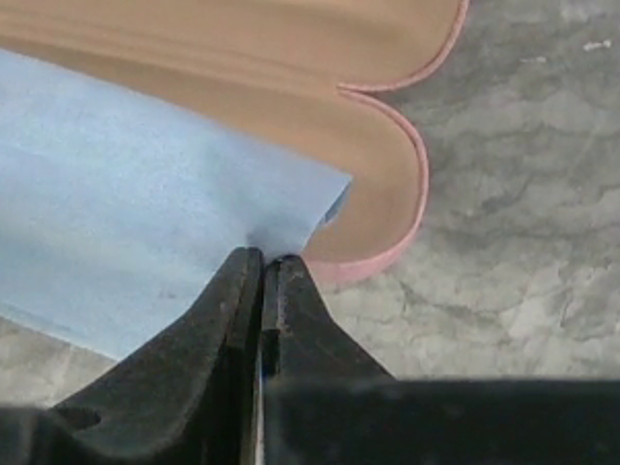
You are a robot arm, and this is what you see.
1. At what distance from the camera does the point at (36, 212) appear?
16 cm
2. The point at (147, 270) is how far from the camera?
16 cm
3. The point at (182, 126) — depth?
15 cm
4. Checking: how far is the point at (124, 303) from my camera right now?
16 cm
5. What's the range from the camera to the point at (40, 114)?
16 cm
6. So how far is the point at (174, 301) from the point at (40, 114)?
4 cm
